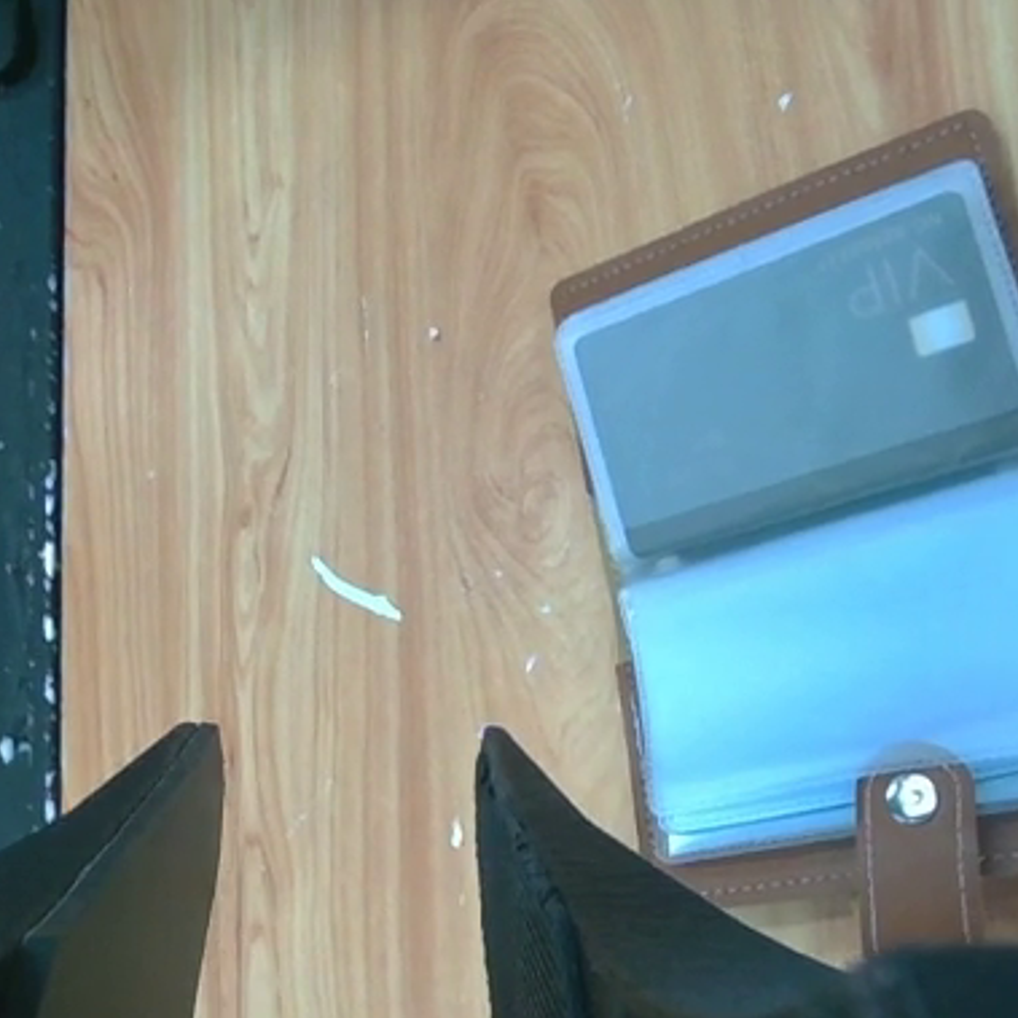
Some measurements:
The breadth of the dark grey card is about 5.4 cm.
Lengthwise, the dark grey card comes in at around 8.5 cm.
